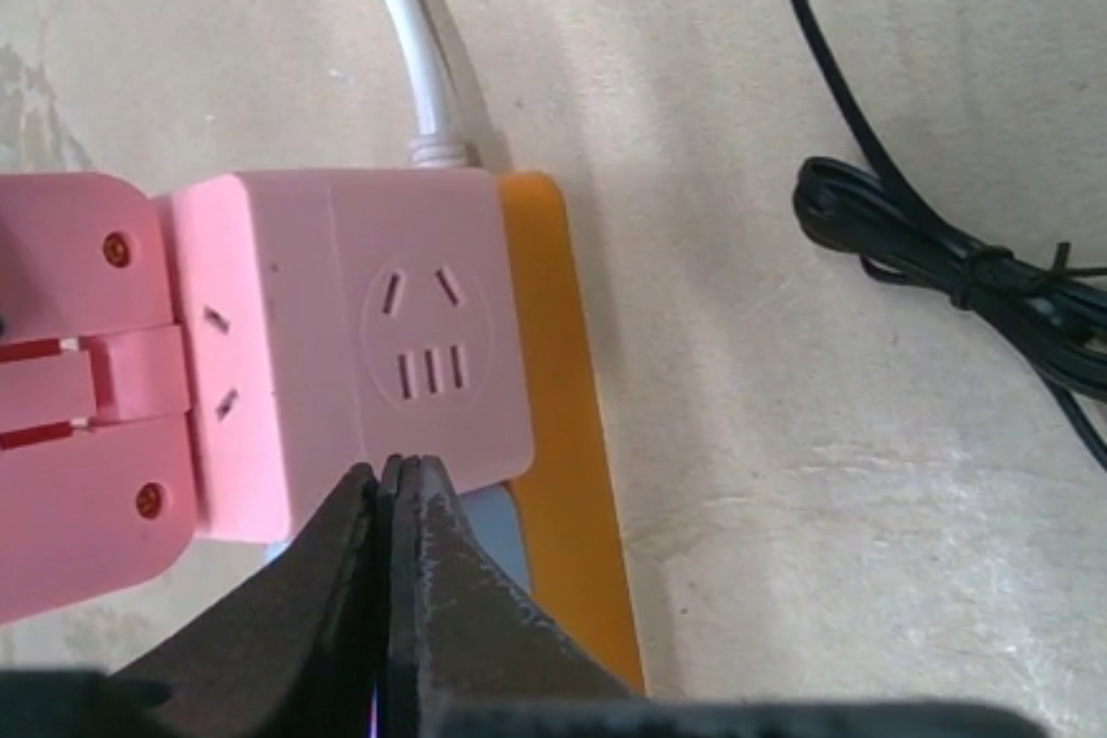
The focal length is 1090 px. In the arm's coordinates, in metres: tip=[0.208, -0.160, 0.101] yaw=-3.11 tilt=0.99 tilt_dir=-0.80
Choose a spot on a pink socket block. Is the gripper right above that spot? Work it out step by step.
Pink socket block: at (339, 266)
Spot straight below the gripper: (747, 371)
Gap right in the picture ≈ -0.033 m
Gap up in the picture ≈ 0.024 m
Picture right, in the arm's axes = (cos(yaw), sin(yaw)) = (cos(-3.11), sin(-3.11)) = (-1.000, -0.032)
Picture up, in the arm's axes = (-sin(yaw), cos(yaw)) = (0.032, -1.000)
Move = gap right * picture right + gap up * picture up = -0.033 * (-1.000, -0.032) + 0.024 * (0.032, -1.000) = (0.034, -0.023) m
Target = tip + move = (0.208, -0.160) + (0.034, -0.023) = (0.242, -0.183) m
Length of the move = sqrt(0.034^2 + (-0.023)^2) = 0.041 m
Lined up (within 0.02 m)? 0.041 >= 0.02, so no
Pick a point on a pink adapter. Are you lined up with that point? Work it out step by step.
Pink adapter: at (264, 334)
Spot straight below the gripper: (747, 371)
Gap right in the picture ≈ -0.032 m
Gap up in the picture ≈ 0.015 m
Picture right, in the arm's axes = (cos(yaw), sin(yaw)) = (cos(-3.11), sin(-3.11)) = (-1.000, -0.032)
Picture up, in the arm's axes = (-sin(yaw), cos(yaw)) = (0.032, -1.000)
Move = gap right * picture right + gap up * picture up = -0.032 * (-1.000, -0.032) + 0.015 * (0.032, -1.000) = (0.032, -0.014) m
Target = tip + move = (0.208, -0.160) + (0.032, -0.014) = (0.240, -0.174) m
Length of the move = sqrt(0.032^2 + (-0.014)^2) = 0.035 m
Lined up (within 0.02 m)? 0.035 >= 0.02, so no
